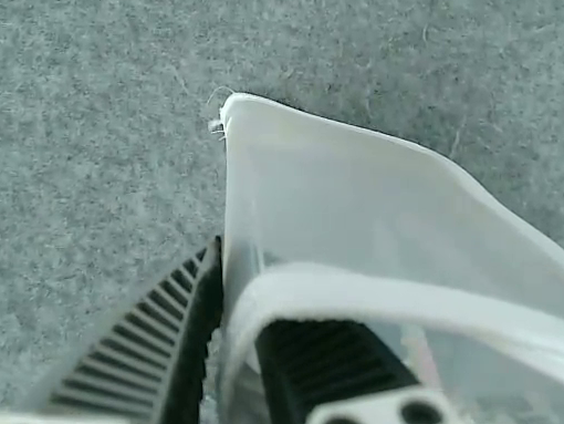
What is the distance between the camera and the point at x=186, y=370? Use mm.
approx. 91mm
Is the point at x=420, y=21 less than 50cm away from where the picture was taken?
yes
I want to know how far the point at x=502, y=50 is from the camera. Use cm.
approx. 33.7cm
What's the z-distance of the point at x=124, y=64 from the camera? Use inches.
approx. 11.8in
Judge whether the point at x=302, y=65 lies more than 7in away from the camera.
yes
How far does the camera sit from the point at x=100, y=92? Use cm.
approx. 29.6cm
